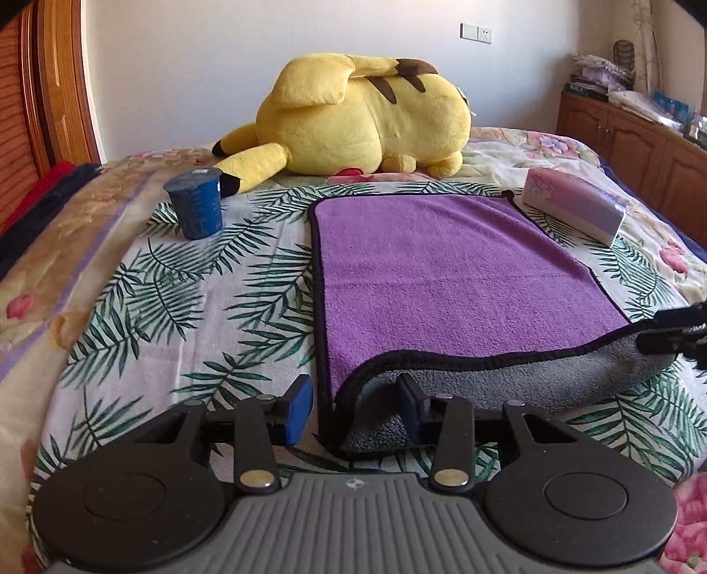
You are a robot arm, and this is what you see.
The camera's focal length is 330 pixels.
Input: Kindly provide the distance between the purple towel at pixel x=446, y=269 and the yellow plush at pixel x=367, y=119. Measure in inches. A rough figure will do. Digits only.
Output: 13
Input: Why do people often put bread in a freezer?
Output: Freezing bread keeps it from going mouldy or stale so quickly.
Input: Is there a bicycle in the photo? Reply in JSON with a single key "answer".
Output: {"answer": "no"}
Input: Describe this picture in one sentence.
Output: A gripper faces a floral-covered bed where a partly folded purple and grey towel lies on a leaf-print cloth, with a big yellow plush toy behind it.
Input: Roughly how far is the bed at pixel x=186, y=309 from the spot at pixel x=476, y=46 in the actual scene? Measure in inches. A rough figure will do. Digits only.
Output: 67
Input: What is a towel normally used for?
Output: A towel is normally used for drying or wiping things.
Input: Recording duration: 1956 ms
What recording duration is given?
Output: The recording duration given is 1956 ms.
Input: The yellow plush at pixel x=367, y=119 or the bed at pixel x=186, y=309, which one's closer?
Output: bed
